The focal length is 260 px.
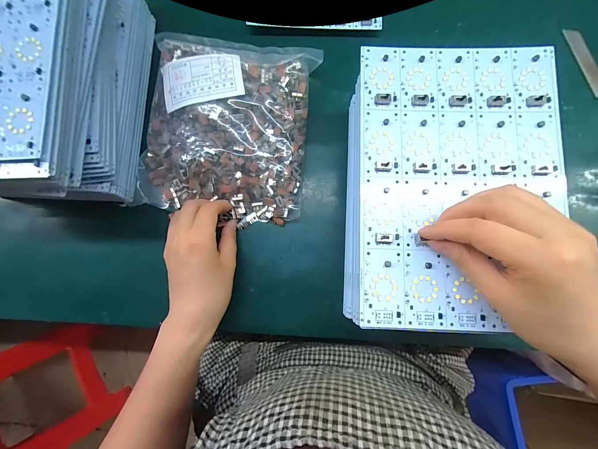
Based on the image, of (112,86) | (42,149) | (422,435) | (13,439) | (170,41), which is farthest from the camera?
(13,439)

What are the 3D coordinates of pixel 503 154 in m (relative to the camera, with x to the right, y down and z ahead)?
(0.171, -0.059, 0.221)

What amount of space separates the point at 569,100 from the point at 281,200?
0.363 m

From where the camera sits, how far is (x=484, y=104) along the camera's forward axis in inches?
8.97

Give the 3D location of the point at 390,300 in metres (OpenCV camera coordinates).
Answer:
(0.072, 0.059, 0.208)

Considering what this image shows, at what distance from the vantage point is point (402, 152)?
0.225m

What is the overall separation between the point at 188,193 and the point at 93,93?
12.4 centimetres

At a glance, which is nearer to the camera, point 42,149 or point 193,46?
point 42,149

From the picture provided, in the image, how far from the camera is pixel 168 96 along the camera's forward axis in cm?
28.2

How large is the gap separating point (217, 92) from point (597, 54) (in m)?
0.452

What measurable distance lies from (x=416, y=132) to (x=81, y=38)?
1.018 ft

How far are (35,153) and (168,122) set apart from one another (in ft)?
0.401

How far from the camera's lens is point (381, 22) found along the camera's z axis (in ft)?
1.054

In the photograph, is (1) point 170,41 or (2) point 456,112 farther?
(1) point 170,41

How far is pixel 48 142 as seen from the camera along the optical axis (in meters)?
0.205

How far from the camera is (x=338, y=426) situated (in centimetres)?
15.6

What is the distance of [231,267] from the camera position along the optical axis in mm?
264

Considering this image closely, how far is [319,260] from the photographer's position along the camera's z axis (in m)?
0.303

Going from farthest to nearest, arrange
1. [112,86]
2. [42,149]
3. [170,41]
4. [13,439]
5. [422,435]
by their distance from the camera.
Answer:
[13,439], [170,41], [112,86], [42,149], [422,435]

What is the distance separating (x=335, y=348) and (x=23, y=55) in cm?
40.3

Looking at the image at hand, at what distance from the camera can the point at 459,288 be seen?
0.208m

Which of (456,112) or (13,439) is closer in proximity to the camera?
(456,112)

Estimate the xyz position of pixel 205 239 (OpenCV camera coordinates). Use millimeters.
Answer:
(-85, 13, 241)
